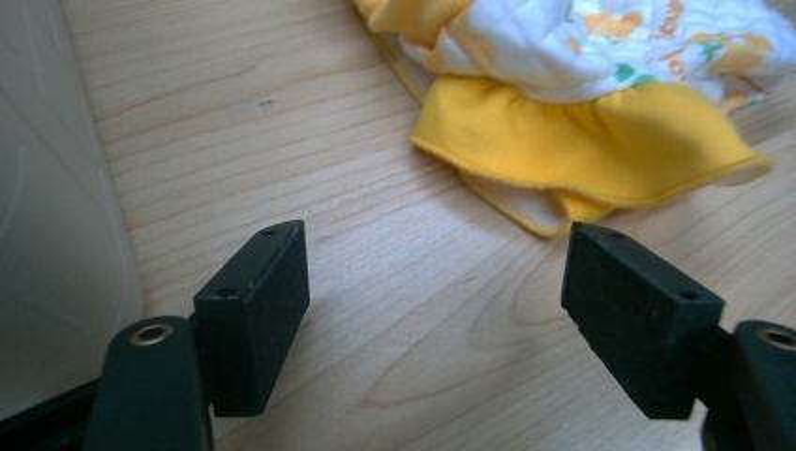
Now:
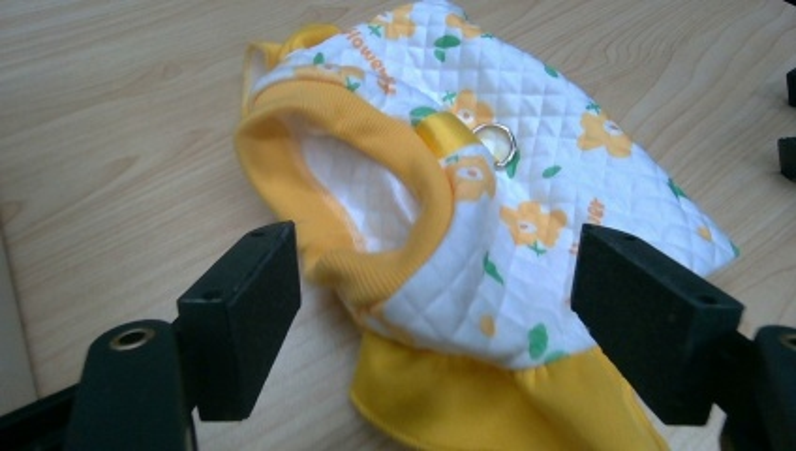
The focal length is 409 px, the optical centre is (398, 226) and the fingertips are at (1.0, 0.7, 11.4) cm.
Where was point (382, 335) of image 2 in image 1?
[456, 72]
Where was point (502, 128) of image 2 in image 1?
out of view
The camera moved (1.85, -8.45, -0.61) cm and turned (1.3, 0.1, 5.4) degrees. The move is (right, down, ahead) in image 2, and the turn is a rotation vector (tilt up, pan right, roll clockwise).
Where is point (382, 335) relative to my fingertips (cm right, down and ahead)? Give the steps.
Same point in image 1: (456, 72)
Lens distortion: small
Corrected for the turn = (456, 72) rotated by (-1.3, -0.1, -5.4) degrees = (441, 78)
Disparity in y = 78 - 335 = -257 px
Pixels from centre = 78 - 226 = -148 px
Depth = (focal length * move down - pixels from centre * move ahead) / disparity = (409 * (-8.45) - (-148) * (-0.61)) / (-257) = (-3456.05 - 90.28) / (-257) = -3546.33 / (-257) = 13.8 cm
Right of the camera = (x - centre x) * depth / focal length = (382 - 398) * 13.8 / 409 = -0.5 cm
Down from the camera = (y - centre y) * depth / focal length = (335 - 226) * 13.8 / 409 = 3.7 cm
Offset = (right, down, depth) - fingertips = (-0.5, 3.7, 13.8) - (1.0, 0.7, 11.4) = (-1.5, 3.0, 2.4) cm
Is that point where the fingertips would close? no
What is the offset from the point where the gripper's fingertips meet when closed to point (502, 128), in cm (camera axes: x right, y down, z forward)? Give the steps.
Same point in image 1: out of view, so can't triangulate
Depth ≈ 20.1 cm
Right of the camera = (x - centre x) * depth / focal length = (502 - 398) * 20.1 / 409 = 5.1 cm
Down from the camera = (y - centre y) * depth / focal length = (128 - 226) * 20.1 / 409 = -4.8 cm
Offset = (right, down, depth) - fingertips = (5.1, -4.8, 20.1) - (1.0, 0.7, 11.4) = (4.1, -5.5, 8.7) cm
Is that point where the fingertips would close? no
